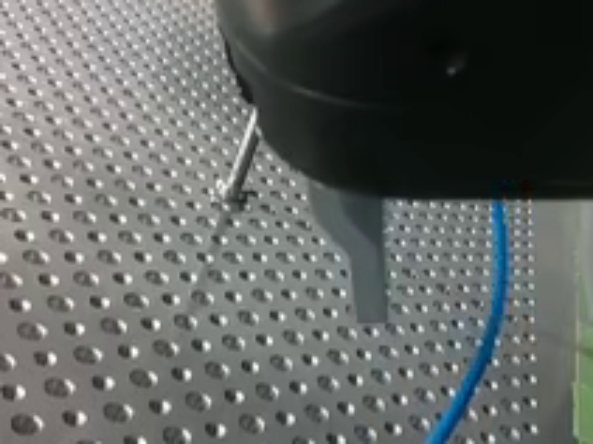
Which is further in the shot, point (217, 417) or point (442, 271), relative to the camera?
point (442, 271)

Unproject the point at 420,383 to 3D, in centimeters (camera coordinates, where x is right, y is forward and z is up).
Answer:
(5.2, 35.6, -6.9)

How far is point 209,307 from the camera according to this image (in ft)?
1.156

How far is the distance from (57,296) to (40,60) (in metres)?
0.215

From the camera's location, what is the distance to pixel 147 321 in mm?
334

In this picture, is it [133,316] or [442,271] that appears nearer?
[133,316]

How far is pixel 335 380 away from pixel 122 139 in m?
0.187

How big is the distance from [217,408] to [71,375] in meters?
0.049

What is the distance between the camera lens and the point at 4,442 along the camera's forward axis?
260 millimetres

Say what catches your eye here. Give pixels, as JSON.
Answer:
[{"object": "thin blue cable", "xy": [465, 397]}]

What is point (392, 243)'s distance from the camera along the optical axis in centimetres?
46.5

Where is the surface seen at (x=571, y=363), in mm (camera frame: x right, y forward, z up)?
(140, 421, -73)

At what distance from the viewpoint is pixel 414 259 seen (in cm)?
46.1

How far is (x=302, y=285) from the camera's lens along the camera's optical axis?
0.392 m

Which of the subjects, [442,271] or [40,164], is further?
[442,271]

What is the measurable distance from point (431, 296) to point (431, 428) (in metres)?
0.106

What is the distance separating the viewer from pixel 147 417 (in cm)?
28.7

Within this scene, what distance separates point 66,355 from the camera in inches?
11.82
